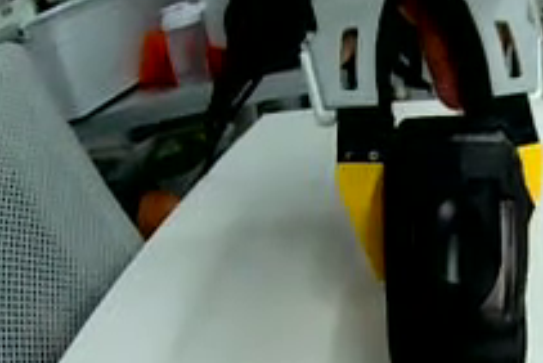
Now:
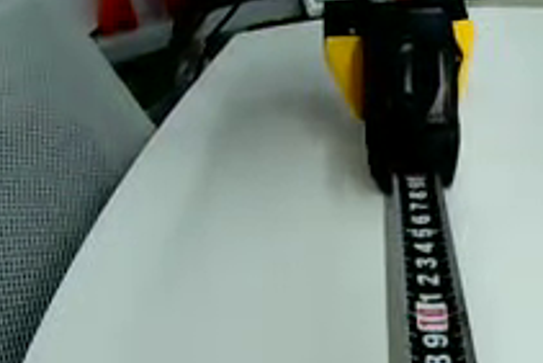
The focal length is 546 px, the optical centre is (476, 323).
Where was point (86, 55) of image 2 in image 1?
[58, 140]
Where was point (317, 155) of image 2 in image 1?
[323, 322]
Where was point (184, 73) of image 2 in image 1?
[225, 138]
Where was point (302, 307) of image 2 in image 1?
out of view
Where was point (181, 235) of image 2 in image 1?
out of view
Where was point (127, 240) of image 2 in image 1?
out of view
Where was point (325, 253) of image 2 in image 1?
out of view
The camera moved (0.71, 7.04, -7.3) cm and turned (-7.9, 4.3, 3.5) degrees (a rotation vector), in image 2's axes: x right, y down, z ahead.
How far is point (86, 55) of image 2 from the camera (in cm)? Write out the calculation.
Same point in image 1: (58, 140)
Lens distortion: too large to triangulate
Estimated depth ≈ 28.4 cm
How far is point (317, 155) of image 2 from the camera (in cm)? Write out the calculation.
Same point in image 1: (323, 322)
Lens distortion: too large to triangulate
Estimated depth ≈ 29.8 cm
